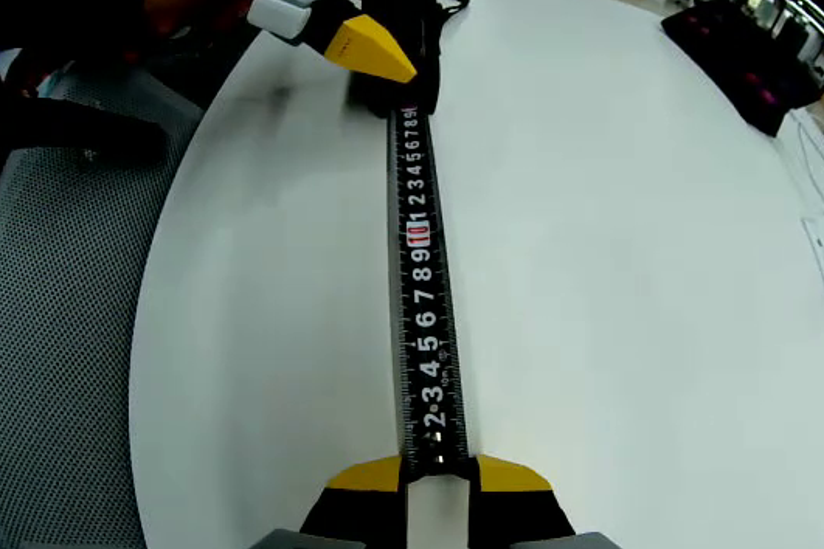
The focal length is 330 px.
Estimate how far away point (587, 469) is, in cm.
12.0
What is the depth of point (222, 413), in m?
0.132
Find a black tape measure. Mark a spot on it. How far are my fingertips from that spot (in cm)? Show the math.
Where the fingertips would meet: pixel (449, 444), depth ≈ 12.5 cm
Black tape measure: pixel (430, 399), depth ≈ 11.5 cm
Forward = object depth − fingertip depth = 11.5 − 12.5 = -1.0 cm
Right of the fingertips ≈ -0.7 cm
Down from the fingertips ≈ -2.4 cm
Straight-line distance = √(forward² + right² + down²) = √((-1.0)² + (-0.7)² + (-2.4)²) = 2.7 cm
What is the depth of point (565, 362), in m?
0.136
